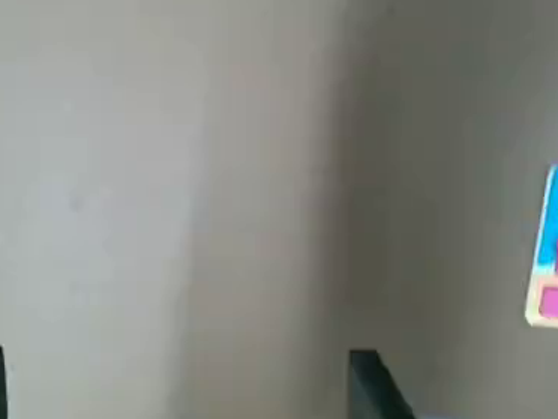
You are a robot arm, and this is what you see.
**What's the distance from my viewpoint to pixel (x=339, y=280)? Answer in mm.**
I'd say 653 millimetres.

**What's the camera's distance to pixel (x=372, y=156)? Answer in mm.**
Its depth is about 627 millimetres.

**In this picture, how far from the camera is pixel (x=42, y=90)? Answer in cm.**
Roughly 58.2 centimetres.

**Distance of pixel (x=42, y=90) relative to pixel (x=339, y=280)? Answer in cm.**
That's roughly 37.8 centimetres.

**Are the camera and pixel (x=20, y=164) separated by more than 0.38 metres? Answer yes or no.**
Yes.

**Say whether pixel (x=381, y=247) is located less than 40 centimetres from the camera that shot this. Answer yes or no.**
No.

